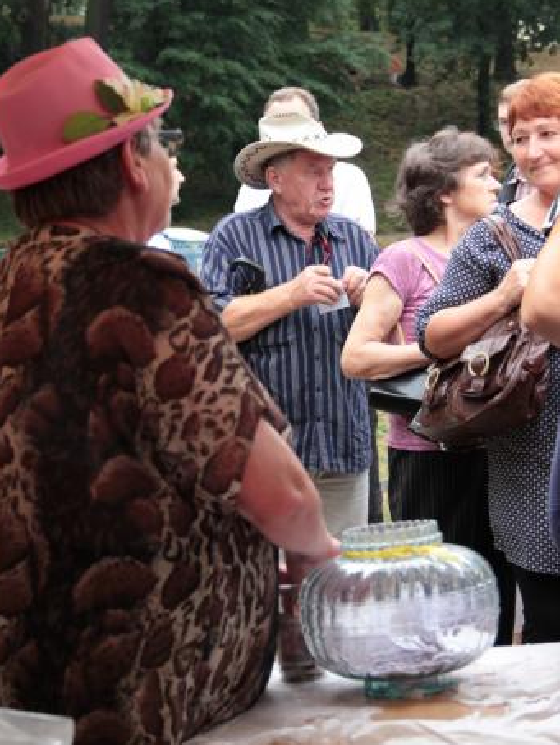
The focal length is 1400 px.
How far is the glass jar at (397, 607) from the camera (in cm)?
196.1
